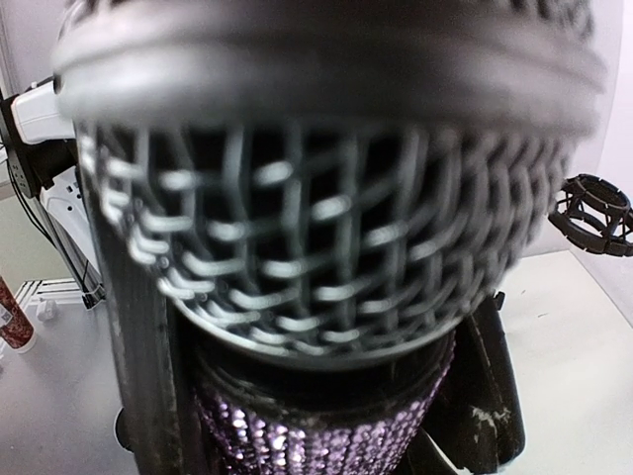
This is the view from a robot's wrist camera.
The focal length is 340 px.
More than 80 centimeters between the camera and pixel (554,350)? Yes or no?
no
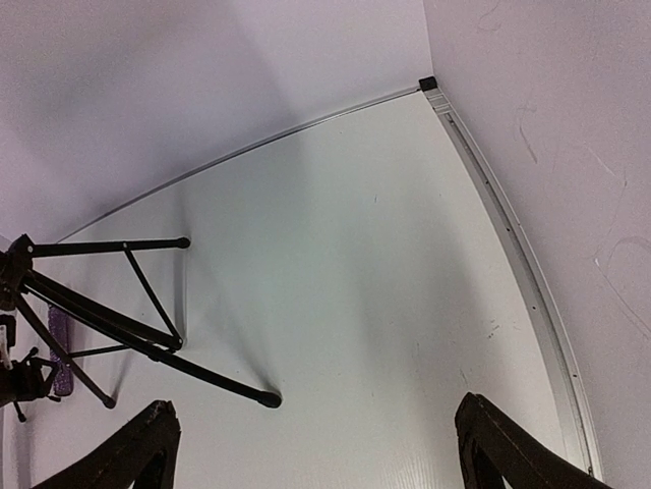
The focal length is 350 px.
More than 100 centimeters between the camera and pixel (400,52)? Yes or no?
no
